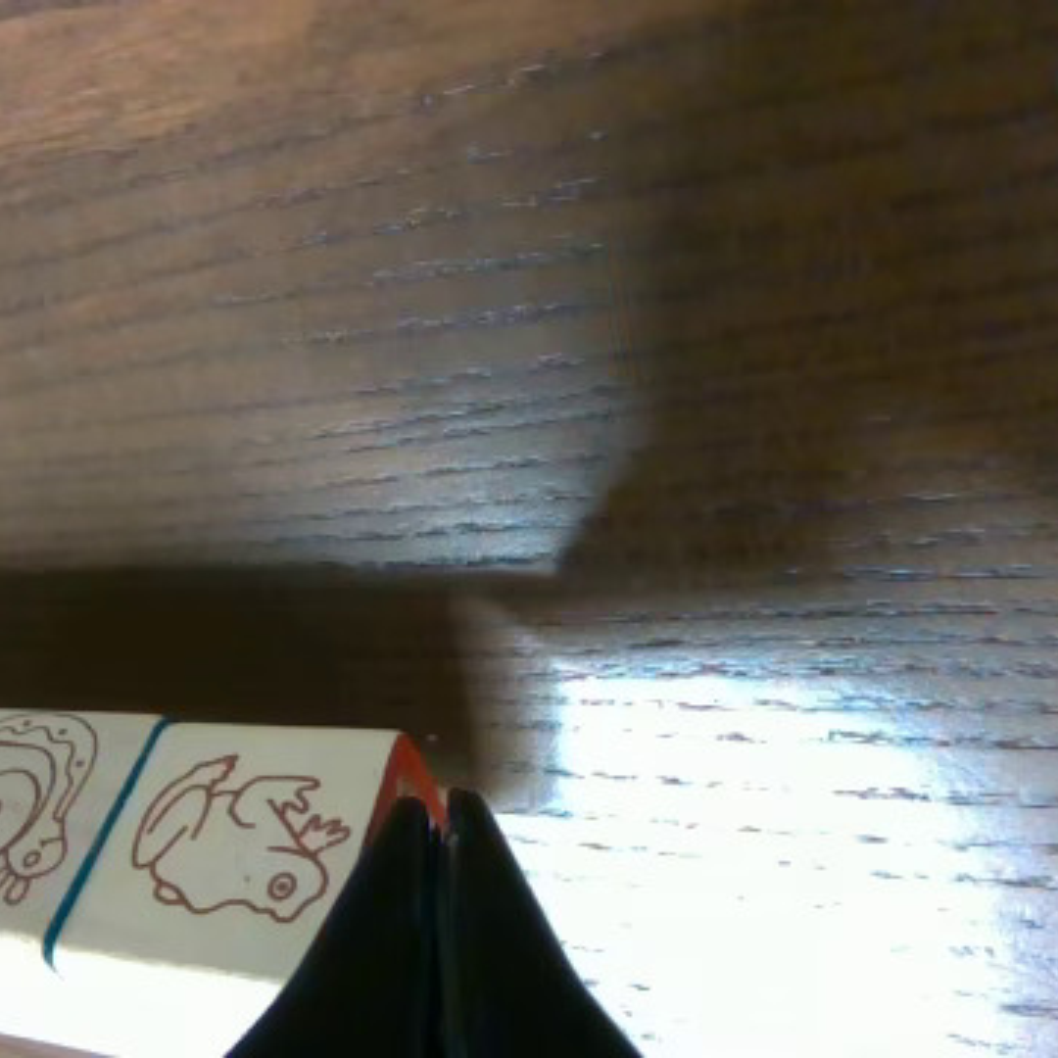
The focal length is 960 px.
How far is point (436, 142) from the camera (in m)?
0.10
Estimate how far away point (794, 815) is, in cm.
10.9
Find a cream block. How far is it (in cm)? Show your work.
Location: (260, 803)
Edge pixels: (97, 1001), (340, 730)
Apparent span = sqrt((340 - 97)^2 + (1001 - 730)^2) = 364 px
Actual span ≈ 3.8 cm
Distance = focal length * actual span / apparent span = 960 * 3.8 / 364 = 10.0 cm
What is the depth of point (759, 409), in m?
0.10
